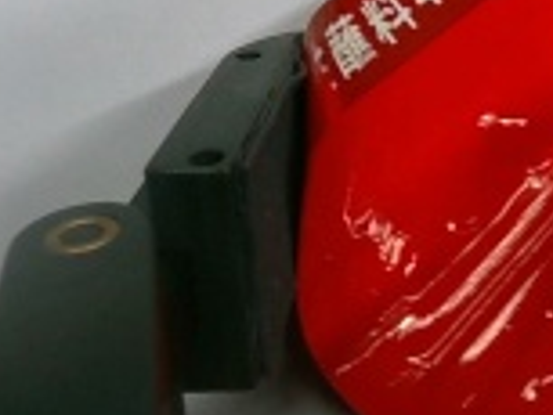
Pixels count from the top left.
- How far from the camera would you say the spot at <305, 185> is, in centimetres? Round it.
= 9
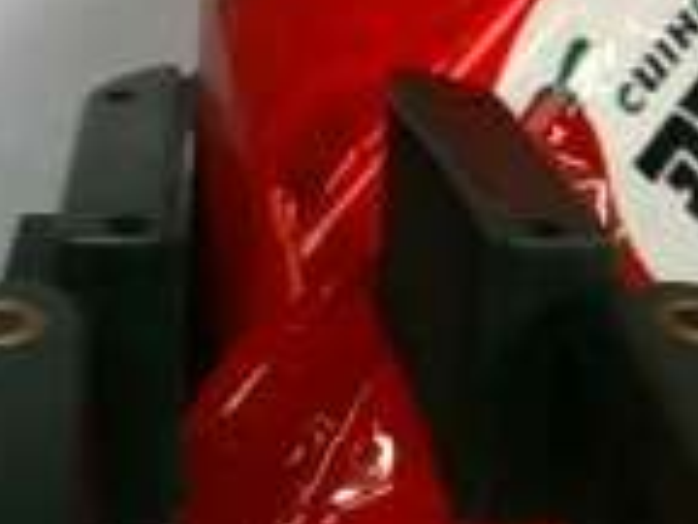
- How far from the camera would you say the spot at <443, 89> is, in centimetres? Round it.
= 10
